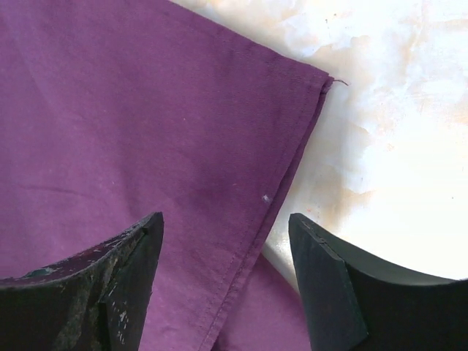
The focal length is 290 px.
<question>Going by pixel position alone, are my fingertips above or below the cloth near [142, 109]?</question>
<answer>The fingertips appear below the cloth near [142, 109] in the shot.</answer>
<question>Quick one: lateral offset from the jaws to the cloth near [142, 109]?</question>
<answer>5.2 centimeters left, roughly.</answer>
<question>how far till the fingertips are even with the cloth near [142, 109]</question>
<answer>6.5 centimeters in the pointing direction.</answer>
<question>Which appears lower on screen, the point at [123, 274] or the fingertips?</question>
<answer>The point at [123, 274] is lower in the picture.</answer>
